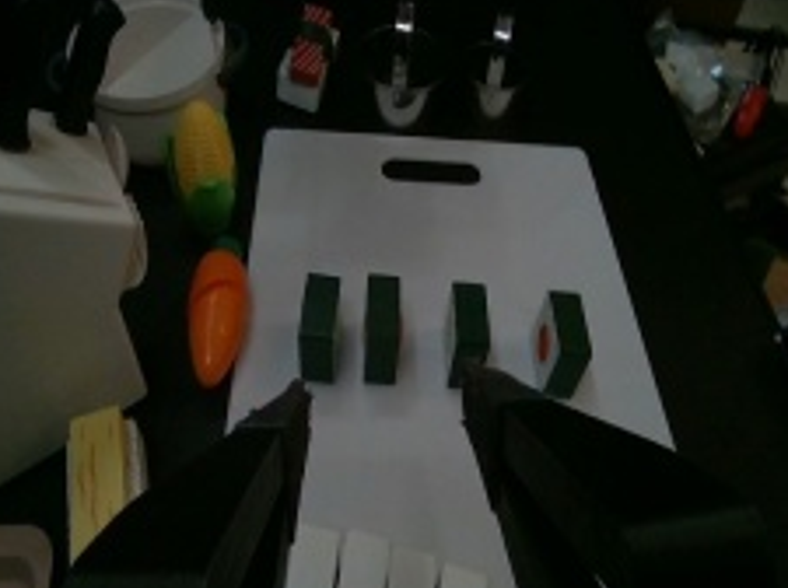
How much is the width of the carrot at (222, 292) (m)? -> 0.03 m
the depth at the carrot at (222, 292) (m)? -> 0.34 m
